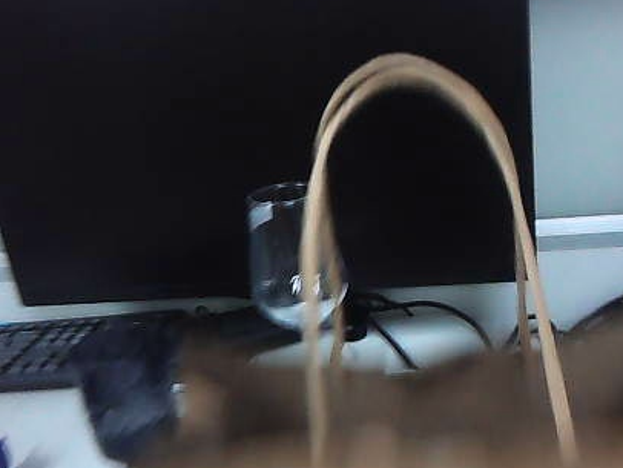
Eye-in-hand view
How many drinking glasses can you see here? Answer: There is one drinking glass.
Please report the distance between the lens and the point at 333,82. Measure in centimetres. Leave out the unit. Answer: 63.2
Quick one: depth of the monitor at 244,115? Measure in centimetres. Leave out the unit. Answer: 66.2
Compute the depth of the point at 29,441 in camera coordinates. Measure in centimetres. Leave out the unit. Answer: 69.5
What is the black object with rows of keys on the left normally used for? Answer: Typing on a computer
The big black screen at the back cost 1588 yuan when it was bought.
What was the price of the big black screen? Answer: 1588 yuan
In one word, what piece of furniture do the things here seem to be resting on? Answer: Desk
